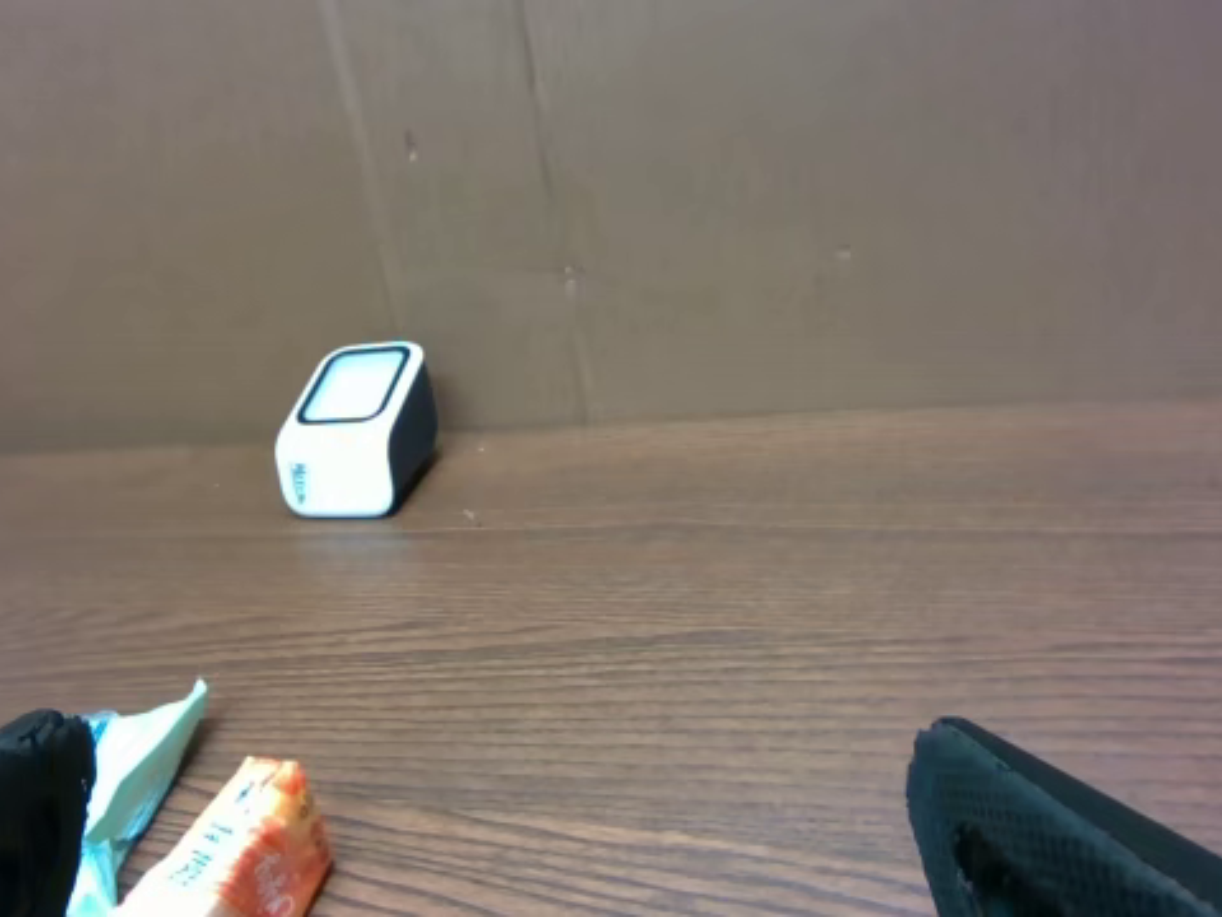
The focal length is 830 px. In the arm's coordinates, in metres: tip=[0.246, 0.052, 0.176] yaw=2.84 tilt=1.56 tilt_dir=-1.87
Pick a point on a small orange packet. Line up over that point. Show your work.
Small orange packet: pixel (245, 867)
Where the gripper would land: below the picture
Gap right in the picture: about -0.116 m
Gap up in the picture: about 0.113 m
Picture right, in the arm's axes = (cos(yaw), sin(yaw)) = (cos(2.84), sin(2.84)) = (-0.955, 0.297)
Picture up, in the arm's axes = (-sin(yaw), cos(yaw)) = (-0.297, -0.955)
Move = gap right * picture right + gap up * picture up = -0.116 * (-0.955, 0.297) + 0.113 * (-0.297, -0.955) = (0.077, -0.142) m
Goal = tip + move = (0.246, 0.052) + (0.077, -0.142) = (0.323, -0.090) m
Length of the move = sqrt(0.077^2 + (-0.142)^2) = 0.162 m
Lined up to begin with (within 0.02 m)? 0.162 >= 0.02, so no
